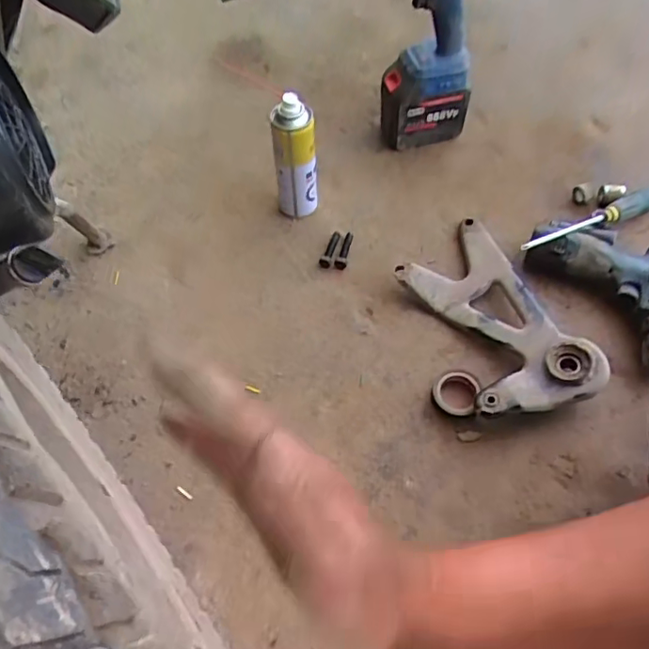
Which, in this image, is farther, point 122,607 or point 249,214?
point 249,214

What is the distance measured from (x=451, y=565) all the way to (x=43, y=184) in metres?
0.400

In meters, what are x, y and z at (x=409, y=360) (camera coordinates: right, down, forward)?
(0.100, 0.042, 0.671)

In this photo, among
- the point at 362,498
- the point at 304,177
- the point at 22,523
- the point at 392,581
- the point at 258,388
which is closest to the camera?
the point at 22,523

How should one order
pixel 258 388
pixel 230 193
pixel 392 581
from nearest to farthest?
1. pixel 392 581
2. pixel 258 388
3. pixel 230 193

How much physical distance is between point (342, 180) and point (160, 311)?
1.004ft

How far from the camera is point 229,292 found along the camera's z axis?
0.728 metres

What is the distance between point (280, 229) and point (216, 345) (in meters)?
0.199

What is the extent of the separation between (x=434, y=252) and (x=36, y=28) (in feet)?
2.809

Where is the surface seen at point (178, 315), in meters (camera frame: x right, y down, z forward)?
(-0.181, -0.011, 0.710)

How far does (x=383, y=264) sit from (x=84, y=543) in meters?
0.612

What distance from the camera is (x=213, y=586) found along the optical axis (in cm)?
54.2

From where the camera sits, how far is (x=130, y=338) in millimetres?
690

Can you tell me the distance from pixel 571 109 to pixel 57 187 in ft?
2.820

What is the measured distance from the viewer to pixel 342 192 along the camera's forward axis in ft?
2.593

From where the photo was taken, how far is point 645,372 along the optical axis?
0.647 meters

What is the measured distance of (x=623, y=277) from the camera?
68.1 centimetres

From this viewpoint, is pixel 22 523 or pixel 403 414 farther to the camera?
pixel 403 414

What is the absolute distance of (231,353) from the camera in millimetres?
672

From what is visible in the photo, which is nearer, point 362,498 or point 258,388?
point 362,498

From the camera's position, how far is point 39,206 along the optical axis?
1.401 feet

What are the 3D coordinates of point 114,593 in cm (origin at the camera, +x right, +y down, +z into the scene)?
(-6.8, 8.7, 18.6)

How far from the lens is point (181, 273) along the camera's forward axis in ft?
2.479
